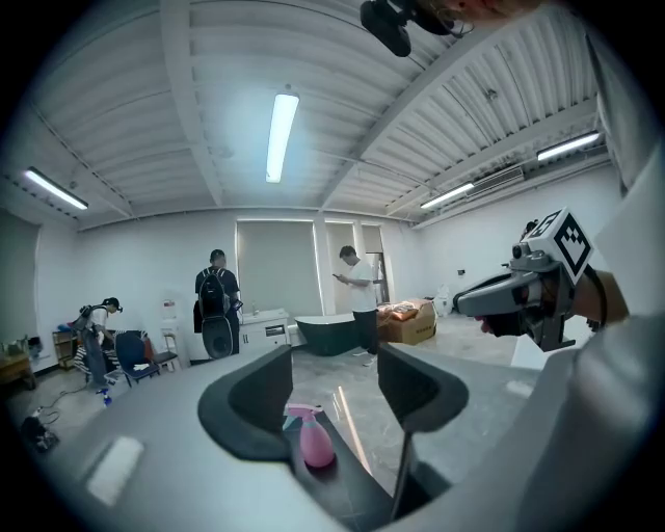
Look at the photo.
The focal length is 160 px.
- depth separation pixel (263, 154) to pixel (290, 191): 0.97 meters
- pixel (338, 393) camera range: 1.42 meters
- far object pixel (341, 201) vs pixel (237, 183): pixel (341, 201)
